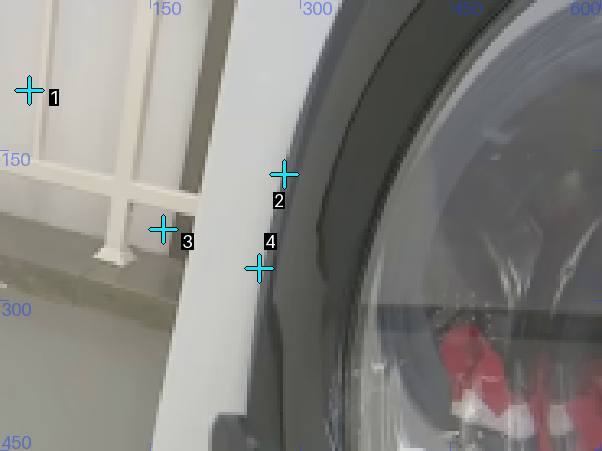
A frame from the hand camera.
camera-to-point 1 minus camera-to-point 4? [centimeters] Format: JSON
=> {"value_cm": 72.9}
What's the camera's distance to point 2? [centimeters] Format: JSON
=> {"value_cm": 48.0}
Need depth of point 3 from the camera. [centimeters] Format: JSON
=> {"value_cm": 134.3}
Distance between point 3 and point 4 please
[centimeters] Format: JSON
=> {"value_cm": 84.8}
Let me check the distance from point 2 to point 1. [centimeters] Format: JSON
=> {"value_cm": 91.6}
